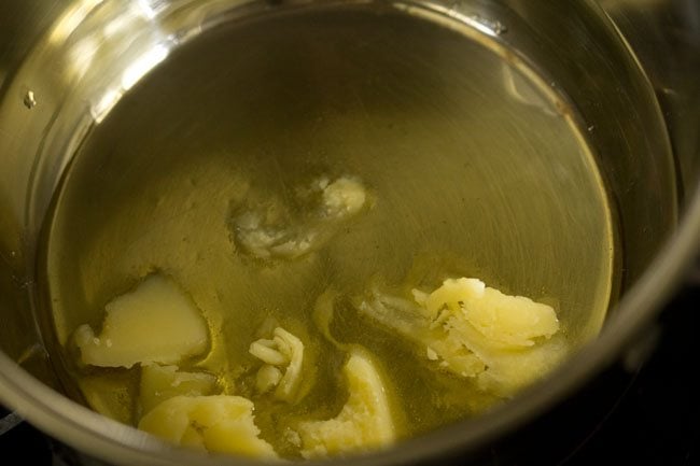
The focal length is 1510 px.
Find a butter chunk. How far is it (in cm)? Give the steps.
Location: (476, 332)
Edge pixels: (360, 301), (562, 355)
Span in the image = sqrt((562 - 360)^2 + (355 - 301)^2) = 209 px
Physical span: about 5.3 cm
Depth = focal length * physical span / span in the image = 1510 * 5.3 / 209 = 38.3 cm
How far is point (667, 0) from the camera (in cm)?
41.5
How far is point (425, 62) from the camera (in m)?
0.450
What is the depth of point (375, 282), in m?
0.401
